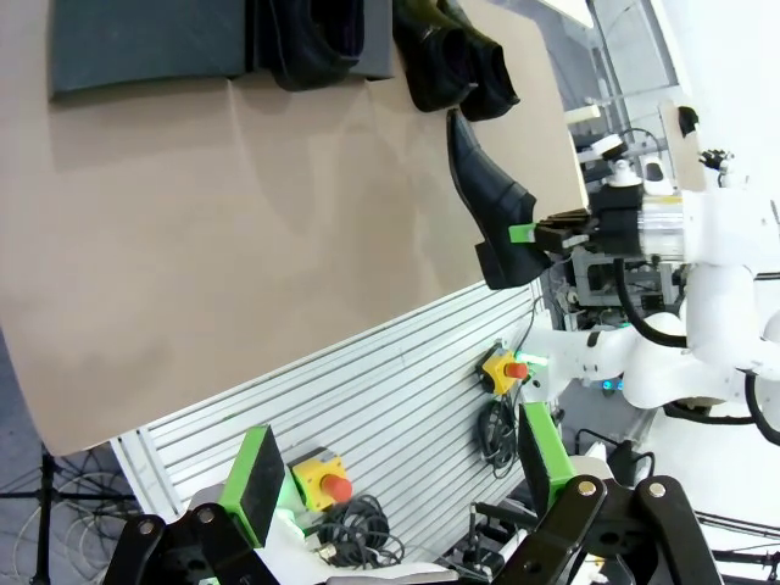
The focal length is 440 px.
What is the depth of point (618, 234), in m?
0.473
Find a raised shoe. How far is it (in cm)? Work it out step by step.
Location: (489, 194)
Endpoints: (464, 204), (522, 186)
Span in pixels = √((522 - 464)² + (204 - 186)²) = 61 px
True span ≈ 8.8 cm
Depth = focal length · true span / span in pixels = 440 · 8.8 / 61 = 63.5 cm
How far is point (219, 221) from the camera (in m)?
0.475
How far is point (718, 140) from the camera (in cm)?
285.0
